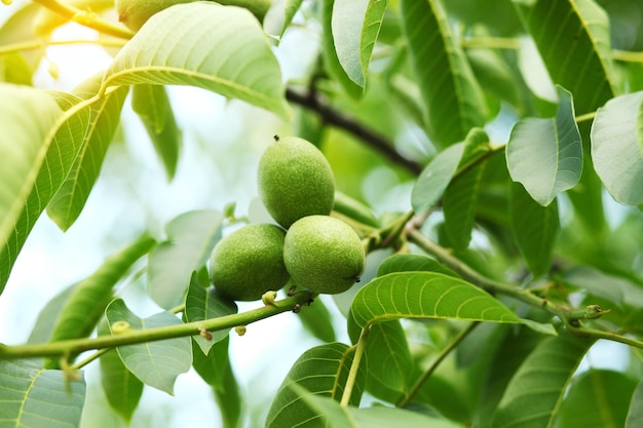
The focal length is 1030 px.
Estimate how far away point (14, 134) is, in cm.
38.8
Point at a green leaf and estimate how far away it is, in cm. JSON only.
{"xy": [423, 301], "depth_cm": 46.3}
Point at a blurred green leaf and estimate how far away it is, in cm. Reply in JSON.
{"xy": [88, 153], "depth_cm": 53.6}
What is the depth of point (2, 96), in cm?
39.3
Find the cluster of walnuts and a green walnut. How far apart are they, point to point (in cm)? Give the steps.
Cluster of walnuts: at (296, 233), depth ≈ 49.9 cm
Green walnut: at (295, 181), depth ≈ 52.0 cm
Offset across the image ≈ 2.6 cm
Depth offset = 52.0 - 49.9 = 2.1 cm
Total distance = √(offset across the image² + depth offset²) = √(2.6² + 2.1²) = 3.3 cm
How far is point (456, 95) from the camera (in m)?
0.641
